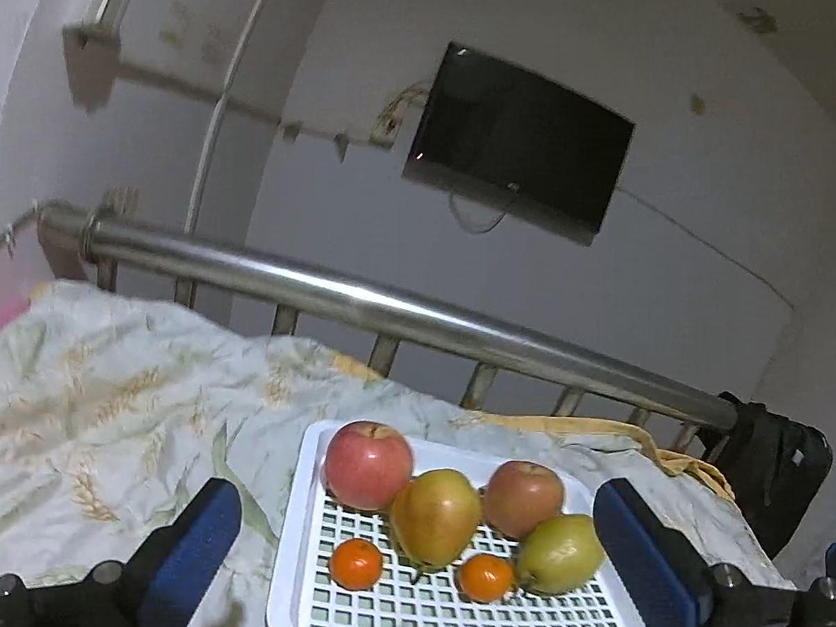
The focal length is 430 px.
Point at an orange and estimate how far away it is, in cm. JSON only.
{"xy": [354, 561], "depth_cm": 26.6}
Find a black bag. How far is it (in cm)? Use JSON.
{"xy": [776, 461], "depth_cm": 64.4}
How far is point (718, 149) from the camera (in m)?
1.38
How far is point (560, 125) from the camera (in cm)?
130.0
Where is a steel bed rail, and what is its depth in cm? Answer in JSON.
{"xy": [99, 235], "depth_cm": 44.3}
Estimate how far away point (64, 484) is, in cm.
23.8
